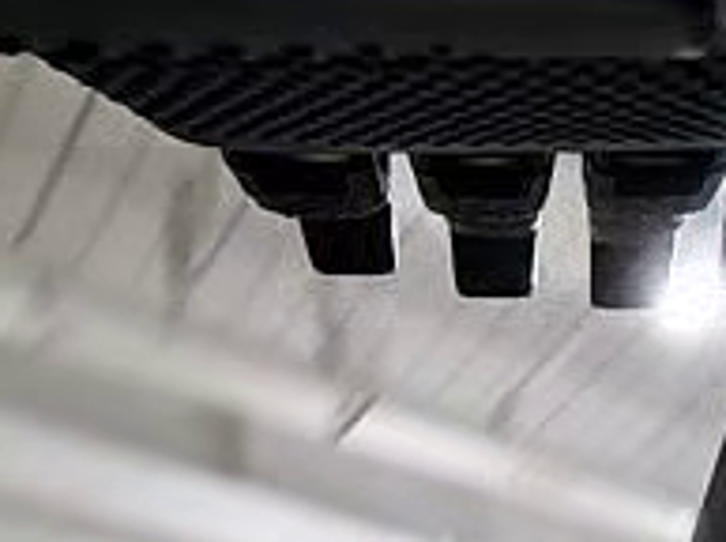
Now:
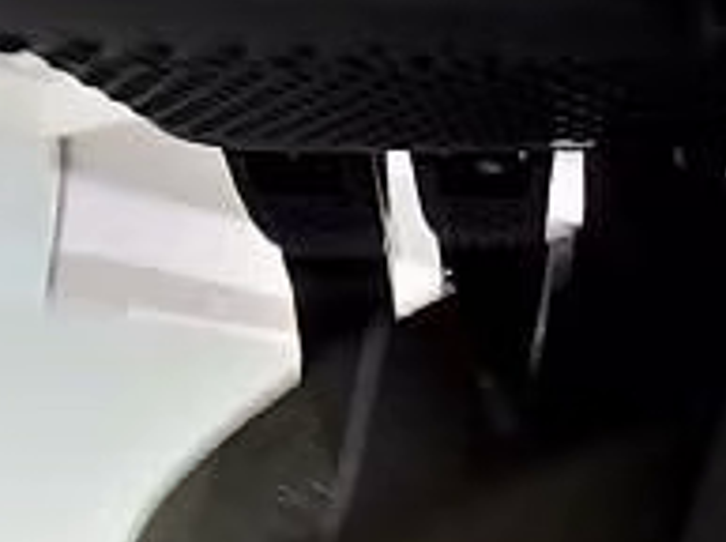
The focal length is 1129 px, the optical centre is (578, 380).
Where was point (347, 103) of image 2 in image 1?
on the gripper
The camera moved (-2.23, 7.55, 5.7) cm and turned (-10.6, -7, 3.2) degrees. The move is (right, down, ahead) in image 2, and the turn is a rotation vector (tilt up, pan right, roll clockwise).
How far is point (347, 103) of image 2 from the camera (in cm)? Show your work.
Match in image 1: it moves with the camera, so can't triangulate
Estimated depth ≈ 8.2 cm
